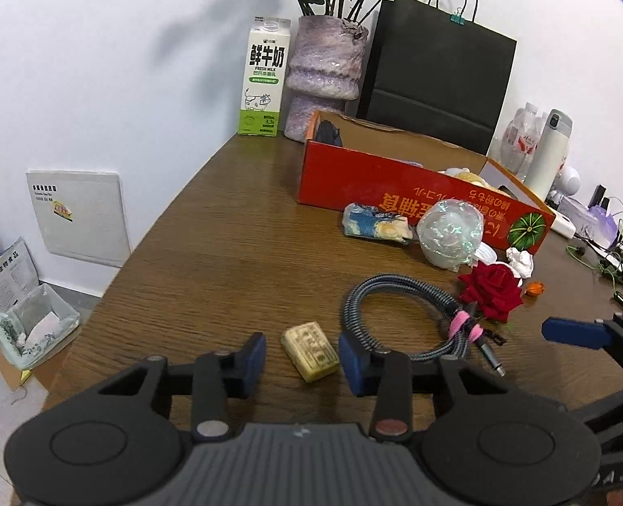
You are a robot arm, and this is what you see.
Query: checking depth order, the yellow block seen at column 310, row 352 or the table seen at column 223, row 256 nearer the camera?
Result: yellow block
Query: Which of the point at column 393, row 143 or the point at column 469, row 280 is the shorter distance from the camera?
Result: point at column 469, row 280
Query: The point at column 474, row 135 is how far from the camera? Report lengths in cm.
Result: 50
Query: Does the camera see the point at column 330, row 59 from a shorter distance than the point at column 181, row 43? Return a boolean.
Result: true
Query: Estimate the distance that separates the table seen at column 223, row 256 and the yellow block seen at column 310, row 352. Report lengths in cm.
Result: 11
Query: The point at column 72, row 175 — depth? Report lengths in cm.
Result: 66
Query: Camera distance of the point at column 527, row 90? Report lengths in cm.
Result: 52
